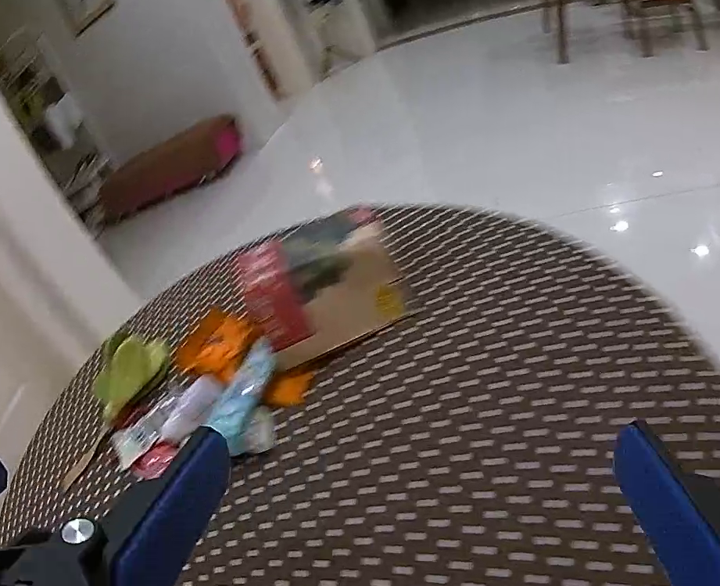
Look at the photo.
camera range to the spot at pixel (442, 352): 0.26 m
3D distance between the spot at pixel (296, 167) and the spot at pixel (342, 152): 0.29 m
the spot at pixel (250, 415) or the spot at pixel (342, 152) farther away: the spot at pixel (342, 152)
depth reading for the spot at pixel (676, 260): 1.08 m
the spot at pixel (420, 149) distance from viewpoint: 2.16 m
